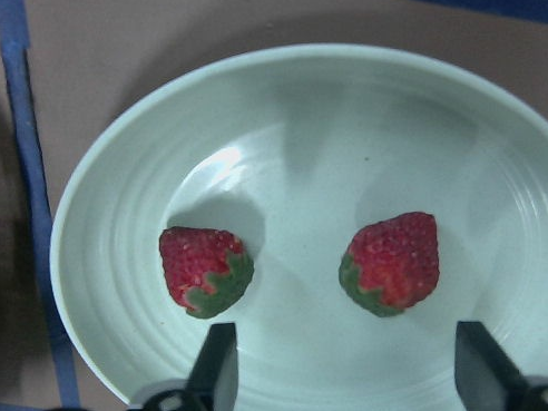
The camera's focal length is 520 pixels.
The forward distance from the fingertips along the approach axis to the pale mint plate at 294,146 is 2.2 cm.
Measured along the approach axis, the fingertips are short of the red strawberry at 388,273 by 2.0 cm.
Seen from the wrist camera, the pale mint plate at 294,146 is offset from the fingertips by 1.7 cm to the left.
Horizontally, the red strawberry at 388,273 is offset from the gripper to the right.
